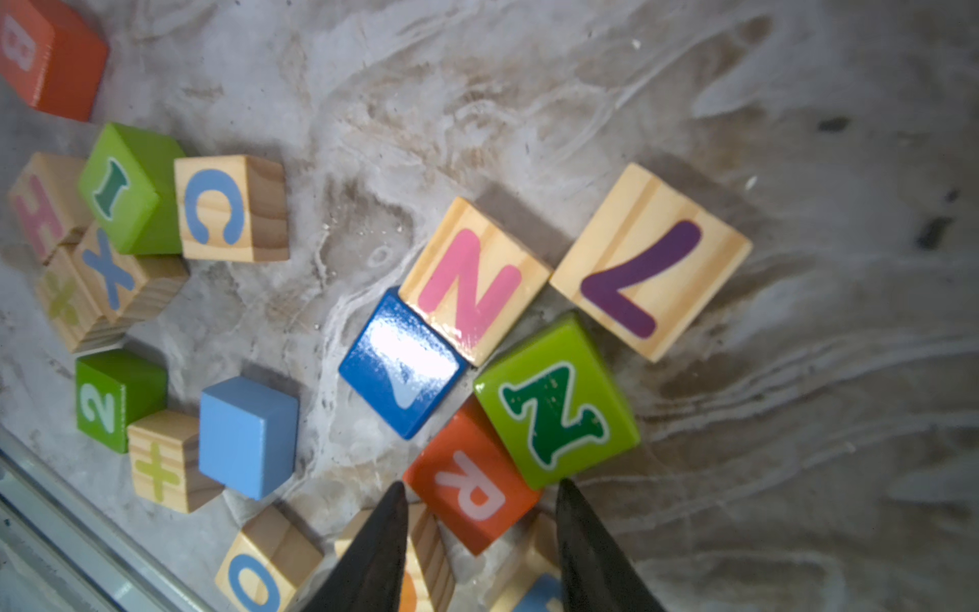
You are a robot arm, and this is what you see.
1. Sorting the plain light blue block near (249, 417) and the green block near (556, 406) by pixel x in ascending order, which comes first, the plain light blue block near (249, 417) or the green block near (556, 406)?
the plain light blue block
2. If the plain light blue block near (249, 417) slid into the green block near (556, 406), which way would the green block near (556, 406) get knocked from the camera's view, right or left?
right
